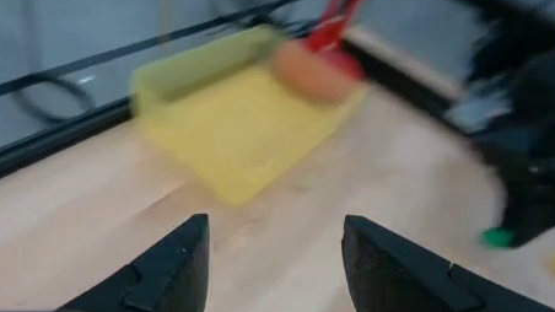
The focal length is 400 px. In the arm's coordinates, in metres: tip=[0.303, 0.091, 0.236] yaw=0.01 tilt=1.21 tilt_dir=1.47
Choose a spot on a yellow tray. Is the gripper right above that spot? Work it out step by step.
Yellow tray: at (221, 116)
Where the gripper would land: below the picture
Error right in the picture ~ 0.030 m
Error up in the picture ~ 0.362 m
Picture right, in the arm's axes = (cos(yaw), sin(yaw)) = (cos(0.01), sin(0.01)) = (1.000, 0.010)
Picture up, in the arm's axes = (-sin(yaw), cos(yaw)) = (-0.010, 1.000)
Move = error right * picture right + error up * picture up = 0.030 * (1.000, 0.010) + 0.362 * (-0.010, 1.000) = (0.026, 0.362) m
Target = tip + move = (0.303, 0.091) + (0.026, 0.362) = (0.329, 0.453) m
Distance to move = sqrt(0.026**2 + 0.362**2) = 0.363 m
Lined up (within 0.02 m)? 0.363 >= 0.02, so no
